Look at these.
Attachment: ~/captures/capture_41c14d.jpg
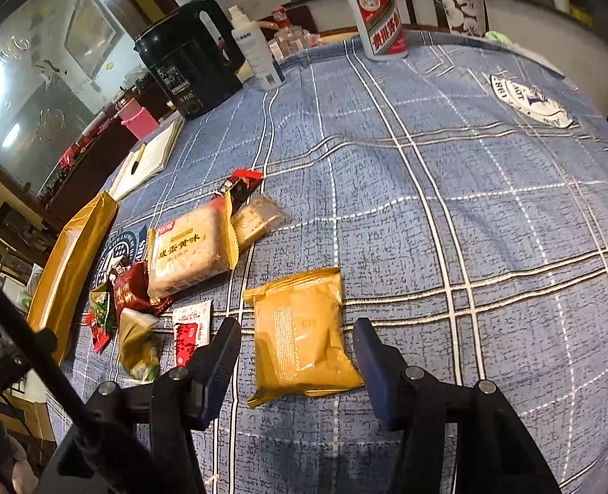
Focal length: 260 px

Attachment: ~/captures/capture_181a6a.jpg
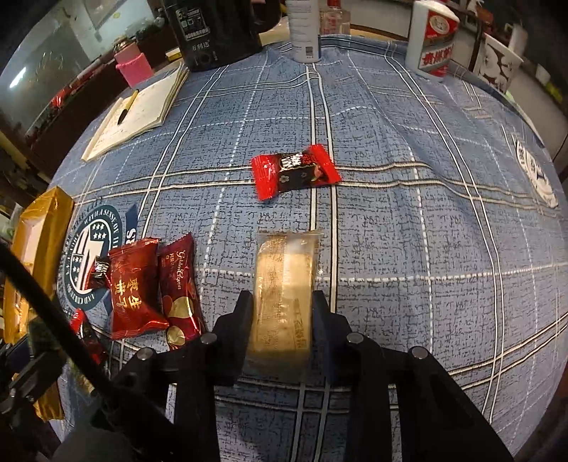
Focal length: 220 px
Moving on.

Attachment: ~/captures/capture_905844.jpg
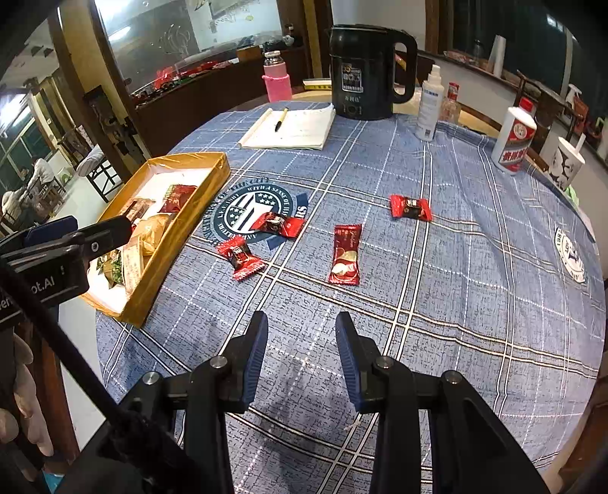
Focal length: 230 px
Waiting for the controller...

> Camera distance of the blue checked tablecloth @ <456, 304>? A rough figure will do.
22 cm
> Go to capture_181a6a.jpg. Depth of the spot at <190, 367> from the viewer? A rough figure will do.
6 cm
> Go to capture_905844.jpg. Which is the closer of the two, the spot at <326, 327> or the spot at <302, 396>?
the spot at <302, 396>
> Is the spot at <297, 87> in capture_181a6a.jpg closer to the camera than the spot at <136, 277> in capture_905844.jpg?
yes
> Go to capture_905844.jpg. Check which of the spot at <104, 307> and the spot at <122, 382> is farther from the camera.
the spot at <104, 307>
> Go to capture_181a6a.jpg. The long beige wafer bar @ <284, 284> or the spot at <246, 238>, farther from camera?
the spot at <246, 238>
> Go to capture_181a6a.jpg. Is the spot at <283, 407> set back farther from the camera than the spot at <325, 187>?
no
